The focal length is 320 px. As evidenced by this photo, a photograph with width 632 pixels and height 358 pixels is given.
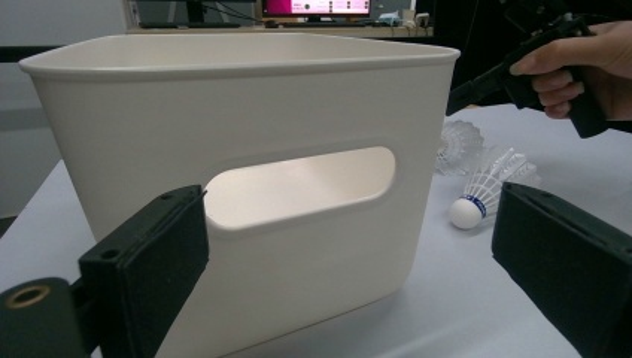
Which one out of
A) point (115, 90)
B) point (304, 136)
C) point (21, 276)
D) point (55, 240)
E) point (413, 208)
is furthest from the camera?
point (55, 240)

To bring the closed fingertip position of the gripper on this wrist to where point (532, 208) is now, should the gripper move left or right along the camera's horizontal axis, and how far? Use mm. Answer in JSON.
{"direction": "right", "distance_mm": 41}

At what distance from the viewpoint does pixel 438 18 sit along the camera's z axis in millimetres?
1476

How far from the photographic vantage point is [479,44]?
132.9 cm

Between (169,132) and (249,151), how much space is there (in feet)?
0.092

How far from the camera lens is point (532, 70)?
11.63 inches

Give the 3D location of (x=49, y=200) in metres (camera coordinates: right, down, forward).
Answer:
(-0.267, 0.021, 0.322)

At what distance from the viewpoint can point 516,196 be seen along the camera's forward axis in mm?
81

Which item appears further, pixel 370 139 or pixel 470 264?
pixel 470 264

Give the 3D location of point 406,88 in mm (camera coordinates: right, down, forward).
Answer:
(38, -39, 139)

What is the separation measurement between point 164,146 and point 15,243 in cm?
25.1

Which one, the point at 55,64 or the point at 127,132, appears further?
the point at 55,64

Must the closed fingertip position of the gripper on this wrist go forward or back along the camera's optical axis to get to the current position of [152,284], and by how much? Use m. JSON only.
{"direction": "back", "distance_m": 0.049}

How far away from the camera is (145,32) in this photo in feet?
3.924

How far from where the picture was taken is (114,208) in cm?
11.5

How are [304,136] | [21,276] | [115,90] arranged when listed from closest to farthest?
[115,90] → [304,136] → [21,276]

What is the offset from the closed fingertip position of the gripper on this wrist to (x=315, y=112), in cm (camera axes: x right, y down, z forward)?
(-1.0, -3.3, 1.1)

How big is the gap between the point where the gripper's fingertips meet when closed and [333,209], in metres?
0.037

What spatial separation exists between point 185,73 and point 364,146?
0.077 m

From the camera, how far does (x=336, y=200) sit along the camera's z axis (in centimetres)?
30.2

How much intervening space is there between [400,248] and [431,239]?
0.093 m

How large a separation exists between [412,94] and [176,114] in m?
0.096

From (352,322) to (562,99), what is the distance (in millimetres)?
291

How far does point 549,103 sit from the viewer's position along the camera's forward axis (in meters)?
0.318

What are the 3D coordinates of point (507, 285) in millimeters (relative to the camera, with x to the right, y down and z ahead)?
(130, 73, 219)

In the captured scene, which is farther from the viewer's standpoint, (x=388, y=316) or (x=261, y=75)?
(x=388, y=316)

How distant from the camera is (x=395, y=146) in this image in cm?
15.0
